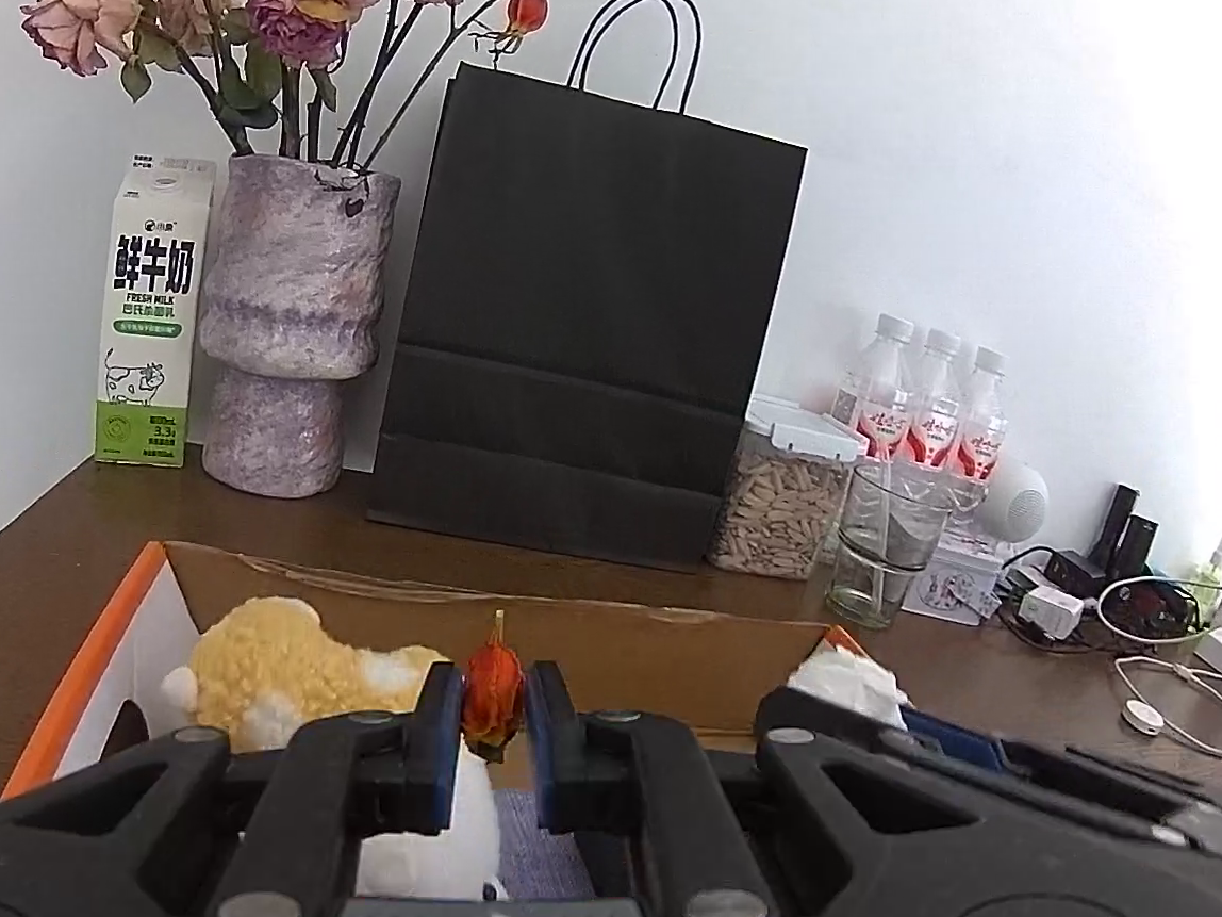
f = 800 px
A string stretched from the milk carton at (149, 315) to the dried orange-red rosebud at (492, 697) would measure 48.1 cm.
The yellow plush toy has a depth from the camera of 23.6 cm.
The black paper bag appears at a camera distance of 53.3 cm.
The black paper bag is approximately 24.8 cm in width.
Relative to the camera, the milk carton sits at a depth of 52.6 cm.
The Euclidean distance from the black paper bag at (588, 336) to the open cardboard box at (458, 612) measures 25.9 cm.
